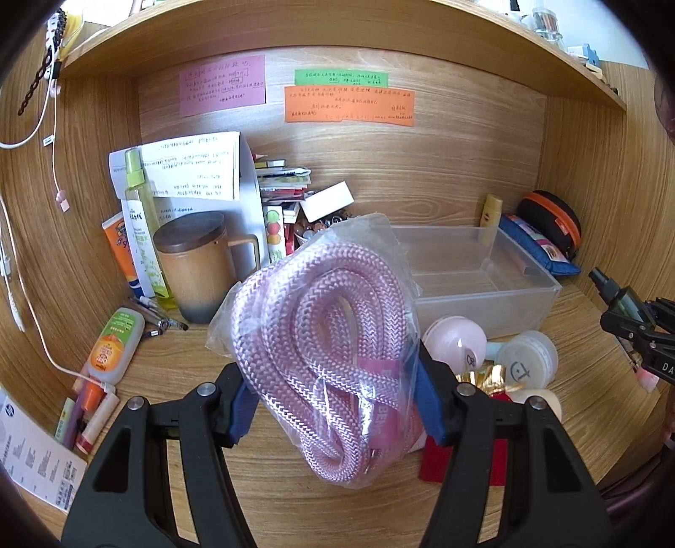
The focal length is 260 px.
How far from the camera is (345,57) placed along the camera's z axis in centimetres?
29.3

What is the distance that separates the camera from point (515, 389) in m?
0.138

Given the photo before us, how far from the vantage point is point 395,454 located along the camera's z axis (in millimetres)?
89

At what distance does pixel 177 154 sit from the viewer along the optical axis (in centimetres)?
21.3

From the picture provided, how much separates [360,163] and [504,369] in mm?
363

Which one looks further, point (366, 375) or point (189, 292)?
point (189, 292)

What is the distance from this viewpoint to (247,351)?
7.6 centimetres

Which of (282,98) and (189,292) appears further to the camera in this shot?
(282,98)

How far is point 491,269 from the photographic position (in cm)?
36.5

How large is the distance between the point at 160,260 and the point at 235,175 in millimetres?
125

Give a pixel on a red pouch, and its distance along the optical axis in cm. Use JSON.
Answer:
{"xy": [438, 463], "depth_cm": 13.3}

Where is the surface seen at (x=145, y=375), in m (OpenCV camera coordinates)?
(-0.210, 0.113, 0.210)

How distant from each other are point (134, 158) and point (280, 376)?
29.6cm

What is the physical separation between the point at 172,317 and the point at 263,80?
0.366m

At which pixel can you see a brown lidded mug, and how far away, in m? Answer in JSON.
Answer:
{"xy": [198, 266], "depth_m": 0.242}

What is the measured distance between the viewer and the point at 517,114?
0.346m

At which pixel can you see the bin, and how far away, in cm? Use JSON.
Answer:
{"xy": [485, 270], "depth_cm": 37.3}

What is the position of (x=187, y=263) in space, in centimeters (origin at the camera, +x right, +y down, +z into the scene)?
(-15.4, -0.9, 23.5)

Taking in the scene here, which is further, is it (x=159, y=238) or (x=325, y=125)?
(x=325, y=125)

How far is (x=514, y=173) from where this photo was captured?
0.418 m
